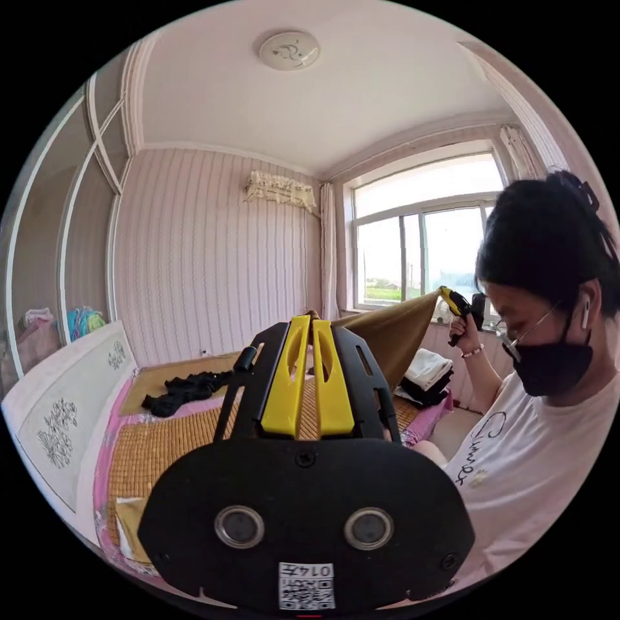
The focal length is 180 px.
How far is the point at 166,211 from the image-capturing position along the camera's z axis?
1667mm

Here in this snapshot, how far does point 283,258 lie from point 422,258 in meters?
2.119

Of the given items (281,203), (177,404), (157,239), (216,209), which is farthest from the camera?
(281,203)

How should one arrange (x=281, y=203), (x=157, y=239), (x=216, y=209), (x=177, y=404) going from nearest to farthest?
(x=177, y=404) < (x=157, y=239) < (x=216, y=209) < (x=281, y=203)

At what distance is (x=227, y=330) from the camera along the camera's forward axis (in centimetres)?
247.3

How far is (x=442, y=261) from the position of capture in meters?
2.031

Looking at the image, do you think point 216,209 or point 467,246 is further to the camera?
point 216,209

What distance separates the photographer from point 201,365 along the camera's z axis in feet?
6.650

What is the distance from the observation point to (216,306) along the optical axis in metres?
2.333

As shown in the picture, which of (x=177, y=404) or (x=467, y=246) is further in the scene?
(x=467, y=246)

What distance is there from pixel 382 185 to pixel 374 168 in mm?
378

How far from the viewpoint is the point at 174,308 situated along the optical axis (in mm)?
1975

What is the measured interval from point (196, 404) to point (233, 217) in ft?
7.809

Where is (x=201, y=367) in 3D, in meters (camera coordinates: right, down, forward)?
(-1.407, 0.626, 1.990)

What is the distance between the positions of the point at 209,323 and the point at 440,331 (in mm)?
3104

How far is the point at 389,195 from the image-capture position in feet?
7.783

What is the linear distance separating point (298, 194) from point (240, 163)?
42.88 inches

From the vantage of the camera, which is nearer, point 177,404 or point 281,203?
point 177,404

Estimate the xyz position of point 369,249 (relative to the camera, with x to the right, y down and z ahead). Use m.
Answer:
(0.977, -1.166, 2.941)

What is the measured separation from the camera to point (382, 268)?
2830 millimetres

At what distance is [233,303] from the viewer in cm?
247.8

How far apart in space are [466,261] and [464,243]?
0.760 feet

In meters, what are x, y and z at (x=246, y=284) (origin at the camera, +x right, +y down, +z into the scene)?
(-0.979, -0.479, 2.547)
